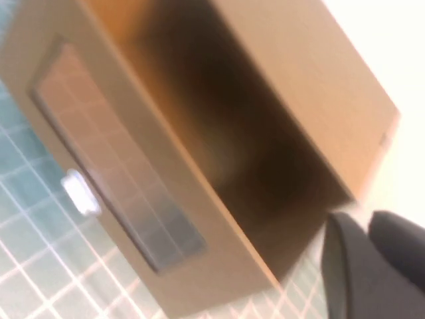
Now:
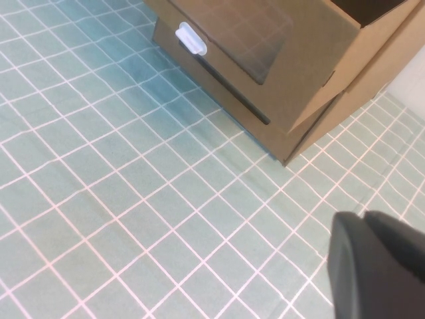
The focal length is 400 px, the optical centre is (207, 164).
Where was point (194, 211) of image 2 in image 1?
out of view
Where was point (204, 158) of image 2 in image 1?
[67, 288]
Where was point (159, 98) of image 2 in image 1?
[22, 199]
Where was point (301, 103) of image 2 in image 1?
[195, 308]
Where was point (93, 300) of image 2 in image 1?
out of view
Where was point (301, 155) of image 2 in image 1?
hidden
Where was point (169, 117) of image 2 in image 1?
[31, 229]
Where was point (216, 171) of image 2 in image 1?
[79, 308]
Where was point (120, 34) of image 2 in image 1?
out of view
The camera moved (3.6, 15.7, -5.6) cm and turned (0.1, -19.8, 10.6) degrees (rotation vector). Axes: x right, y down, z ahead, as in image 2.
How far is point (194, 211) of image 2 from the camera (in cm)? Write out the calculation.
Same point in image 1: out of view, so can't triangulate
Depth ≈ 46.6 cm
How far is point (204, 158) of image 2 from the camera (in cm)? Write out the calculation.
Same point in image 1: (67, 288)
Lens distortion: small
Corrected for the turn = (67, 288) rotated by (-0.1, 19.8, -10.6) degrees = (233, 293)
Shift in y = 293 − 158 = 135 px
Pixels from centre = 293 − 164 = 129 px
Depth = (focal length × move down − pixels from centre × move ahead) ÷ shift = (400 × 15.7 − 129 × (-5.6)) ÷ 135 = (6280 − (-722.4)) ÷ 135 = 7002.4 ÷ 135 = 51.9 cm
